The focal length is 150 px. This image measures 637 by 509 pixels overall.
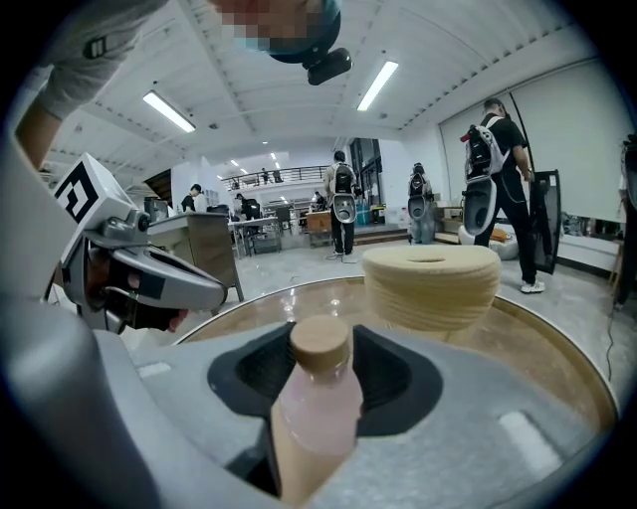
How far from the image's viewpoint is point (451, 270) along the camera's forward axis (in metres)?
0.138

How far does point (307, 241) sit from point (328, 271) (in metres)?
1.999

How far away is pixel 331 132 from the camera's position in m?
3.201

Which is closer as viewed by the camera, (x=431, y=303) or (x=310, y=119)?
(x=431, y=303)

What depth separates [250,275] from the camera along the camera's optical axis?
1973mm

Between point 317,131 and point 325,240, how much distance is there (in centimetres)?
273.5

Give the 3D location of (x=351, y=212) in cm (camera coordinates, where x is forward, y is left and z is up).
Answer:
(232.8, -47.4, 59.1)

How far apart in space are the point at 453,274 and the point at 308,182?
23.146 ft

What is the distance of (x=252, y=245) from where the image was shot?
12.079 feet

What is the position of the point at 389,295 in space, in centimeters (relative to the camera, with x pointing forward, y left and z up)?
(19.8, -9.6, -6.7)

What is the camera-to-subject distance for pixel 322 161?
630.6 cm

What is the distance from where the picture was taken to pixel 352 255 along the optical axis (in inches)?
96.16

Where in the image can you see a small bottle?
(316, 399)

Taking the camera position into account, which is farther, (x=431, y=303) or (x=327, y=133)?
(x=327, y=133)

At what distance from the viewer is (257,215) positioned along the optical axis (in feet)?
13.722

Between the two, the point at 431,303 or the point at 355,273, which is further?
the point at 355,273

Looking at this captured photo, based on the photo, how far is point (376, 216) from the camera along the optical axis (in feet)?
17.625

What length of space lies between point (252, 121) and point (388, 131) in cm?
350.3
